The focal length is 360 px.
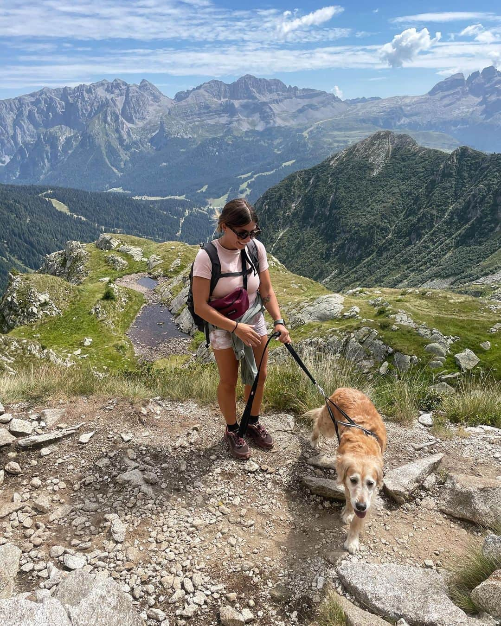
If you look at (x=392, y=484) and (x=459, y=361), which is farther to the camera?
(x=459, y=361)

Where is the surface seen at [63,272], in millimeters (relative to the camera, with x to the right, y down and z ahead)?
(-29113, -6313, 56156)

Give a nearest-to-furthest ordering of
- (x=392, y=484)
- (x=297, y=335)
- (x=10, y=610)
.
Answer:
(x=10, y=610)
(x=392, y=484)
(x=297, y=335)

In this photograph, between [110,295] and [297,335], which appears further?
[110,295]

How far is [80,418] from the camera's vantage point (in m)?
6.30

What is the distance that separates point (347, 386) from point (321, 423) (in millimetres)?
1806

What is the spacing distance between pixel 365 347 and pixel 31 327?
1223 inches

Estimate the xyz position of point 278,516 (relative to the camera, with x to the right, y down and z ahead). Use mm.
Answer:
(353, 2601, 4617)

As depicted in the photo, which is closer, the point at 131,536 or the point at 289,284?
the point at 131,536

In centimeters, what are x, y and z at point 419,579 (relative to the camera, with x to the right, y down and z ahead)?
(162, 256, 347)

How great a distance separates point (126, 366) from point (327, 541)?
25.3 metres

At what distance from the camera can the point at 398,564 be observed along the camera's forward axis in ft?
12.6

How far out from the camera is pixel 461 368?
43.8 ft

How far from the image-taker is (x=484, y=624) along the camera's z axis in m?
2.75

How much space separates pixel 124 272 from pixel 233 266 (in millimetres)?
49575

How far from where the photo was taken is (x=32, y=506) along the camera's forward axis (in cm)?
447

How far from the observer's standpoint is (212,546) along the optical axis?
4086 mm

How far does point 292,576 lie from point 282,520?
82cm

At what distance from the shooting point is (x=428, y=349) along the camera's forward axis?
48.0ft

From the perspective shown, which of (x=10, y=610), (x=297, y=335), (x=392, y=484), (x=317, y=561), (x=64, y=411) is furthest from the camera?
(x=297, y=335)

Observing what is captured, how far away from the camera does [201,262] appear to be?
4316 millimetres

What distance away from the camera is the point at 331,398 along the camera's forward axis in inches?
214

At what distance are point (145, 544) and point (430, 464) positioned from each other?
3951 mm
